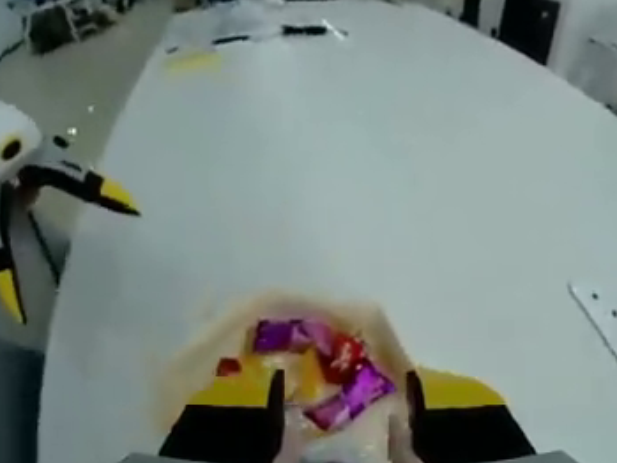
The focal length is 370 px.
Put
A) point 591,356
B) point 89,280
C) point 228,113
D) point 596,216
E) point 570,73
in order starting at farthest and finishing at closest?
point 570,73
point 228,113
point 596,216
point 89,280
point 591,356

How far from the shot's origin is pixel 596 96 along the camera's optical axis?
2.109 metres

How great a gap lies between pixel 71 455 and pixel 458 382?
33.2 centimetres

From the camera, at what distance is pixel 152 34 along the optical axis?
4335 mm

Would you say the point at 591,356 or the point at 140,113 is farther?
the point at 140,113

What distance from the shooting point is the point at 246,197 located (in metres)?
0.484

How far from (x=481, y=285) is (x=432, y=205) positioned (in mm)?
135

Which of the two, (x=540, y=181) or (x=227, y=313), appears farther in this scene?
(x=540, y=181)

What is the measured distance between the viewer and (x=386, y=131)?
607 mm

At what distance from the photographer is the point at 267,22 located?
3.728 feet

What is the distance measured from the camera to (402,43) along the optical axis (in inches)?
40.17

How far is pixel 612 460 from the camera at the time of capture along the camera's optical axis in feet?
0.679

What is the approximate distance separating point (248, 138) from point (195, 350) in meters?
0.370

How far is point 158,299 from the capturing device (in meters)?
0.368

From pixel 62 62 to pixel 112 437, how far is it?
563.5cm

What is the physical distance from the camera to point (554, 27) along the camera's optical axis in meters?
1.945

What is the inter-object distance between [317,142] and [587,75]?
8.890 ft

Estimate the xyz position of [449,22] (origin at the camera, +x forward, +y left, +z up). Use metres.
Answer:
(1.336, -0.586, 0.895)

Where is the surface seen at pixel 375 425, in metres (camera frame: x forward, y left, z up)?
(0.262, -0.049, -0.152)

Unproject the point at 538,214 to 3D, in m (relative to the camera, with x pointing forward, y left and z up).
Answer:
(0.450, -0.317, 0.020)

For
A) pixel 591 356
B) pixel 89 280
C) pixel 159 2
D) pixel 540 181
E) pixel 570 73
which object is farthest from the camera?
pixel 159 2

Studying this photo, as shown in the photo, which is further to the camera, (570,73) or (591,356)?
(570,73)

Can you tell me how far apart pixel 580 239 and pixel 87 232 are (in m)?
0.663
